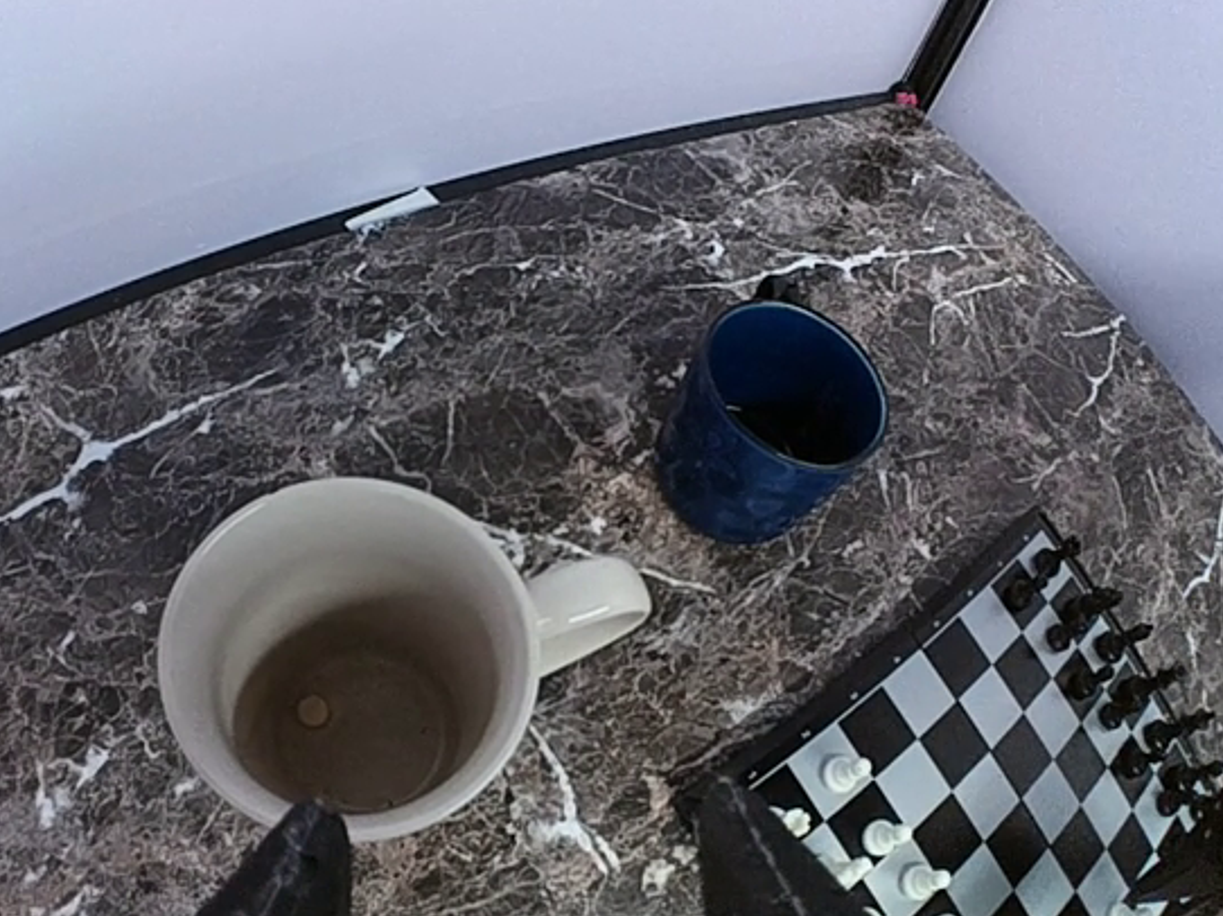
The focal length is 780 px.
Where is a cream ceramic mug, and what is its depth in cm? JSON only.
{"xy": [355, 646], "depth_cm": 28.9}
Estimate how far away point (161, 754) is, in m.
0.273
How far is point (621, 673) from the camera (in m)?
0.320
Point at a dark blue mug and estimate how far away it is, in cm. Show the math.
Position in the image: (781, 407)
Endpoints: (673, 508), (847, 334)
Span in pixels = √((847 − 673)² + (508 − 334)²) = 246 px
Real span ≈ 11.5 cm
Depth = focal length × real span / span in pixels = 780 × 11.5 / 246 = 36.5 cm
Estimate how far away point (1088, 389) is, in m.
0.469
